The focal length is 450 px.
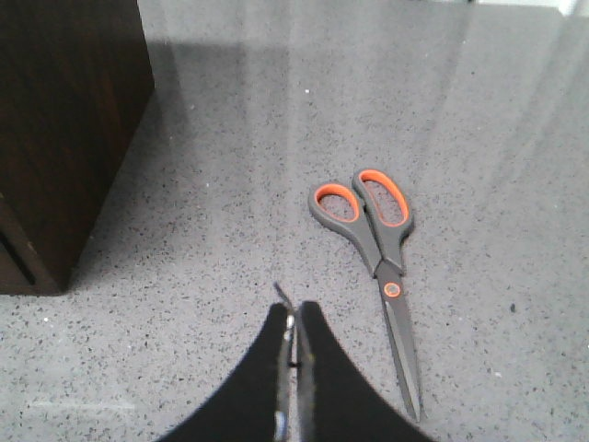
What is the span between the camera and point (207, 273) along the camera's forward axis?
1.029ft

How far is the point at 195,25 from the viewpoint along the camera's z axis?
566mm

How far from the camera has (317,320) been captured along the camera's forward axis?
0.336ft

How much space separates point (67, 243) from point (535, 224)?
34.3 cm

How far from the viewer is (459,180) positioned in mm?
388

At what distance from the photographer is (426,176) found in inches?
15.40

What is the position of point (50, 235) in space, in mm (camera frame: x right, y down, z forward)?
(-150, 14, 275)

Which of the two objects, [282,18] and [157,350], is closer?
[157,350]

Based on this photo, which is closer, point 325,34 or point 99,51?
point 99,51

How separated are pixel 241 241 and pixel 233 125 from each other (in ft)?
0.469

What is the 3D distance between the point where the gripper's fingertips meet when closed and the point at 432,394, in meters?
0.181

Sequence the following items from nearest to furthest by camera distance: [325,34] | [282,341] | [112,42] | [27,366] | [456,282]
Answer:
1. [282,341]
2. [27,366]
3. [456,282]
4. [112,42]
5. [325,34]

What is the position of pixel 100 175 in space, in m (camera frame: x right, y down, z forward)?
(-0.150, -0.027, 0.344)

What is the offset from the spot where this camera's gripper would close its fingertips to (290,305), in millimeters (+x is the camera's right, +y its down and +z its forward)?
(-6, 29, 177)

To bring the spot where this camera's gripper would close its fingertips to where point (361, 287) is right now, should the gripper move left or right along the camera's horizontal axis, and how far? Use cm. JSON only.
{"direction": "right", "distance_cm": 4.3}

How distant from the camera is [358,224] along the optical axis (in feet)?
1.106

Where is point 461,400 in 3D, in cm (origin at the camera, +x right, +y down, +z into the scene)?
(9.4, 10.8, 26.2)

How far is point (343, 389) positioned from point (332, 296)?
0.761ft

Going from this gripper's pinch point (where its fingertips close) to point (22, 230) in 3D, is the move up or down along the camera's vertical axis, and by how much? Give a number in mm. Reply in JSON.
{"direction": "up", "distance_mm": 21}

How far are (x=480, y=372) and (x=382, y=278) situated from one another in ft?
0.266

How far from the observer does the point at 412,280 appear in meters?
0.317

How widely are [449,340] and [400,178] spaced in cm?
15.0

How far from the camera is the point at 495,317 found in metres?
0.299

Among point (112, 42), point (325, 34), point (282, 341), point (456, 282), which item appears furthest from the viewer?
point (325, 34)

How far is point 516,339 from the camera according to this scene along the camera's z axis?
28.9 cm

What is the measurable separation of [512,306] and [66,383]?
0.282m

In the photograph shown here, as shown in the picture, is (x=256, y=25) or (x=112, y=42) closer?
(x=112, y=42)
